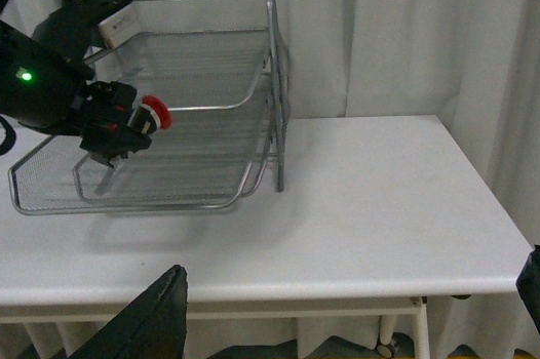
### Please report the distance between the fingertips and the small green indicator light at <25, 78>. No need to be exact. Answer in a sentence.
I'd put it at 290 millimetres.

